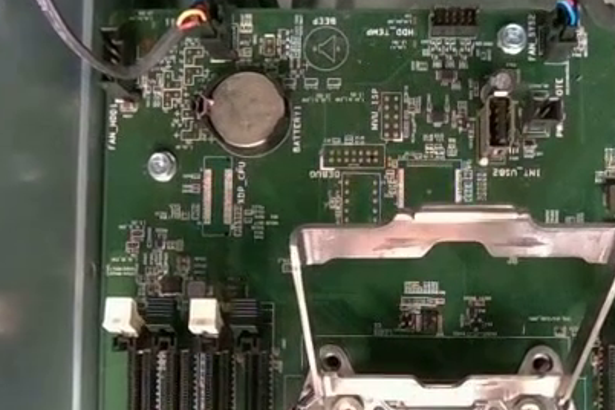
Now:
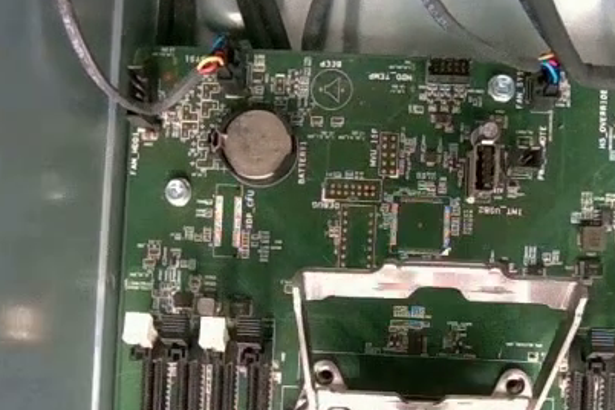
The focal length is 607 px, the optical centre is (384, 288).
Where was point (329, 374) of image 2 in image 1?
[336, 360]
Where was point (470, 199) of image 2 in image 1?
[483, 161]
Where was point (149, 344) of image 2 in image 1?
[133, 332]
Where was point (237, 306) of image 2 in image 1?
[231, 289]
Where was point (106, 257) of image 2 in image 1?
[84, 241]
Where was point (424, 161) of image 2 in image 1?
[431, 122]
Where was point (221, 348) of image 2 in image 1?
[213, 332]
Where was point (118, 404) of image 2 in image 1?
[103, 403]
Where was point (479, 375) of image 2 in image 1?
[502, 354]
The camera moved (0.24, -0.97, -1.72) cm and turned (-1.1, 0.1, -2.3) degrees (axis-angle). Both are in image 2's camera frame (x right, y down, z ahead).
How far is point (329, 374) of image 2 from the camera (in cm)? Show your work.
Same point in image 1: (336, 360)
Lens distortion: small
With the camera's turn undone = (336, 360) rotated by (1.1, -0.1, 2.3) degrees = (332, 346)
Shift in y = 346 - 374 = -28 px
Pixels from centre = 346 - 288 = 58 px
Depth = (focal length × move down - pixels from centre × move ahead) / shift = (607 × (-0.97) - 58 × (-1.72)) / (-28) = (-588.79 - (-99.76)) / (-28) = -489.03 / (-28) = 17.5 cm
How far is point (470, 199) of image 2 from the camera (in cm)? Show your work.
Same point in image 1: (483, 161)
Lens distortion: small
With the camera's turn undone = (483, 161) rotated by (1.1, -0.1, 2.3) degrees = (488, 153)
Shift in y = 153 - 199 = -46 px
Pixels from centre = 153 - 288 = -135 px
Depth = (focal length × move down - pixels from centre × move ahead) / shift = (607 × (-0.97) - (-135) × (-1.72)) / (-46) = (-588.79 - 232.2) / (-46) = -820.99 / (-46) = 17.8 cm
